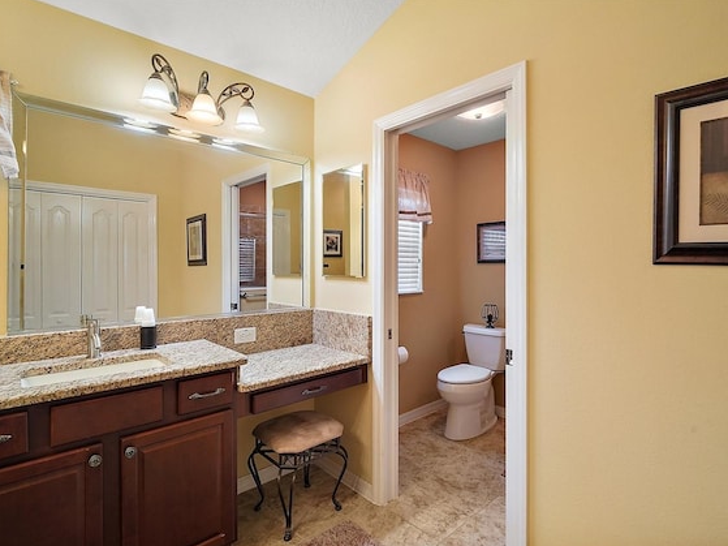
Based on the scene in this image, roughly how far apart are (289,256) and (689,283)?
6.74 feet

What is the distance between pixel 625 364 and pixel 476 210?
7.89ft

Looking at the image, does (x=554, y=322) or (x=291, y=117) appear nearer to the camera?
(x=554, y=322)

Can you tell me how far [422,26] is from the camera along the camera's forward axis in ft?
6.34

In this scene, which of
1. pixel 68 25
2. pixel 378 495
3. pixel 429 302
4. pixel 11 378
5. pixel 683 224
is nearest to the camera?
pixel 683 224

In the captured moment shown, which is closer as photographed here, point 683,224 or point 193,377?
point 683,224

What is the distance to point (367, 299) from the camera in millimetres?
2243

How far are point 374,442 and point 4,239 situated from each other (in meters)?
2.00

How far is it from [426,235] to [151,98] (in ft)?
7.51

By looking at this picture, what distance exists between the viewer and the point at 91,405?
1382 mm

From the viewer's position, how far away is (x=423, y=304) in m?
3.42

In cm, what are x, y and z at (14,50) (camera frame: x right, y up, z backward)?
(-145, 93, -165)

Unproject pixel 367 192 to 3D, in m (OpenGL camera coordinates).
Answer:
(0.03, 0.46, -2.22)

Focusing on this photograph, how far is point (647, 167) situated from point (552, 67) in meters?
0.54

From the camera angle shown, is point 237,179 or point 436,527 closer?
point 436,527

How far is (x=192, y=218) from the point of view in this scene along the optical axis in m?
2.18

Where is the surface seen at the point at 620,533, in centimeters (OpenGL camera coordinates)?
(91, -92, -134)

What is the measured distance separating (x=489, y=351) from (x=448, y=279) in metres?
0.78

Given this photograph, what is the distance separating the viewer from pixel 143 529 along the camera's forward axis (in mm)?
1498

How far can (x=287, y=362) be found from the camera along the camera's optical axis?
6.93ft

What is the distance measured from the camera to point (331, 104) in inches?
97.8

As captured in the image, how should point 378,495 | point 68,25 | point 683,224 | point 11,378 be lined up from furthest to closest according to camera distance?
1. point 378,495
2. point 68,25
3. point 11,378
4. point 683,224

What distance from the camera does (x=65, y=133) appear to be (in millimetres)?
1804
